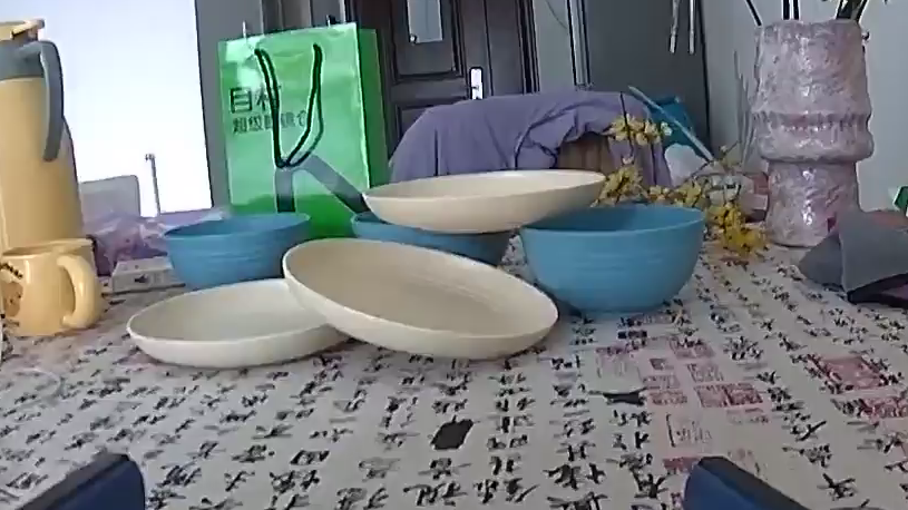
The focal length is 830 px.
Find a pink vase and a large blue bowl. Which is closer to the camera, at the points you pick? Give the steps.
Pink vase: at (808, 104), depth ≈ 76.5 cm
Large blue bowl: at (597, 260), depth ≈ 57.3 cm
Comparison: 57.3 < 76.5
Answer: large blue bowl
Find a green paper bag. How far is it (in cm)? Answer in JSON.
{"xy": [301, 94], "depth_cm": 90.2}
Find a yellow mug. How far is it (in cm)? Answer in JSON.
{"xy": [47, 280], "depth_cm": 68.8}
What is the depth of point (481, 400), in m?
0.464
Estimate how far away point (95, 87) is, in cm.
312.1
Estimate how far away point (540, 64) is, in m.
4.972
